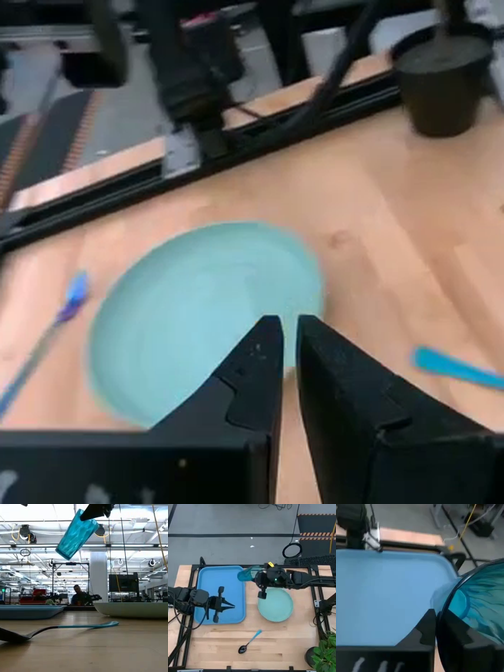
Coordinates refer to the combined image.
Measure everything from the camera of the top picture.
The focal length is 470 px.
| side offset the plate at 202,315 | 0.058 metres left |
